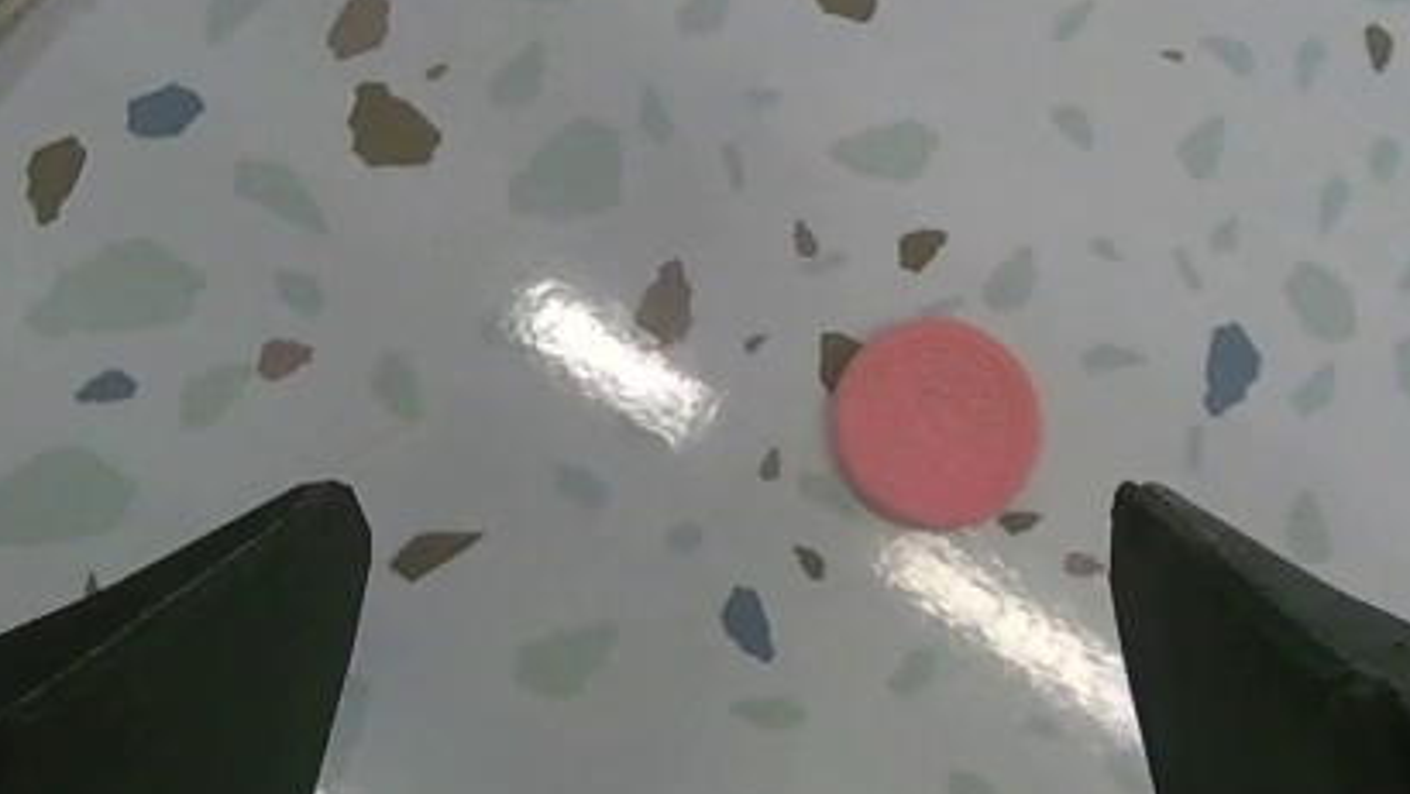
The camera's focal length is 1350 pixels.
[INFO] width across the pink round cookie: 46 millimetres
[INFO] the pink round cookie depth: 283 millimetres
